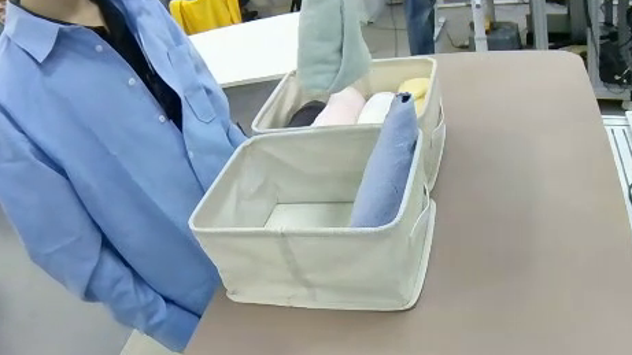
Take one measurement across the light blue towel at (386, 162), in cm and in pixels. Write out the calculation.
Real size ≈ 5.4 cm
Edges: (370, 157), (409, 170)
Apparent size = √((409 - 370)² + (170 - 157)²) = 41 px
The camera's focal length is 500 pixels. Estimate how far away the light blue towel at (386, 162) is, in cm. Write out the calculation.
Depth = focal length × real size / apparent size = 500 × 5.4 / 41 = 65.9 cm
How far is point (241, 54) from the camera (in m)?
1.54
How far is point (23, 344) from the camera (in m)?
2.12
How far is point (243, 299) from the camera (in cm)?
69.6
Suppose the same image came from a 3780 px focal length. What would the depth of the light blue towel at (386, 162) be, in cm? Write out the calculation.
Depth = focal length × real size / apparent size = 3780 × 5.4 / 41 = 497.9 cm
